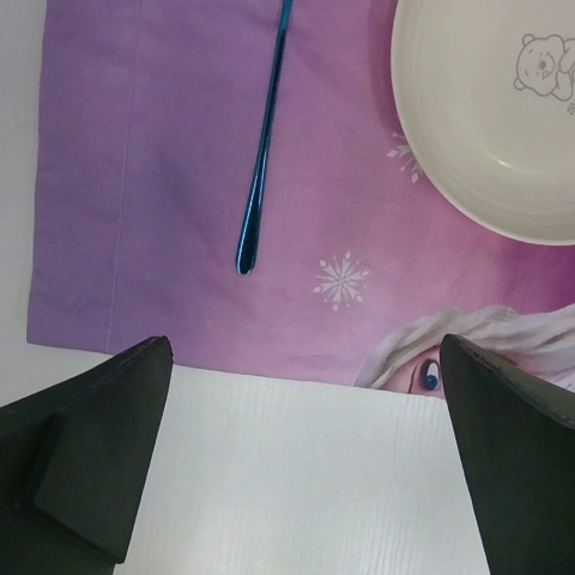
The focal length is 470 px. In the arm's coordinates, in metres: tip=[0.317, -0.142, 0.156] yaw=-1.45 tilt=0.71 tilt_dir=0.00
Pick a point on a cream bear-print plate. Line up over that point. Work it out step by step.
Cream bear-print plate: at (538, 104)
Where the gripper would land: (283, 282)
Error right in the picture ~ 0.147 m
Error up in the picture ~ 0.102 m
Picture right, in the arm's axes = (cos(yaw), sin(yaw)) = (cos(-1.45), sin(-1.45)) = (0.121, -0.993)
Picture up, in the arm's axes = (-sin(yaw), cos(yaw)) = (0.993, 0.121)
Move = error right * picture right + error up * picture up = 0.147 * (0.121, -0.993) + 0.102 * (0.993, 0.121) = (0.119, -0.134) m
Goal = tip + move = (0.317, -0.142) + (0.119, -0.134) = (0.436, -0.276) m
Distance to move = sqrt(0.119**2 + (-0.134)**2) = 0.179 m
Lined up before moving (within 0.02 m)? 0.179 >= 0.02, so no
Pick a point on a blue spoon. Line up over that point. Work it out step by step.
Blue spoon: at (250, 228)
Where the gripper would land: (283, 282)
Error right in the picture ~ -0.019 m
Error up in the picture ~ 0.033 m
Picture right, in the arm's axes = (cos(yaw), sin(yaw)) = (cos(-1.45), sin(-1.45)) = (0.121, -0.993)
Picture up, in the arm's axes = (-sin(yaw), cos(yaw)) = (0.993, 0.121)
Move = error right * picture right + error up * picture up = -0.019 * (0.121, -0.993) + 0.033 * (0.993, 0.121) = (0.030, 0.023) m
Goal = tip + move = (0.317, -0.142) + (0.030, 0.023) = (0.347, -0.119) m
Distance to move = sqrt(0.030**2 + 0.023**2) = 0.038 m
Lined up before moving (within 0.02 m)? 0.038 >= 0.02, so no
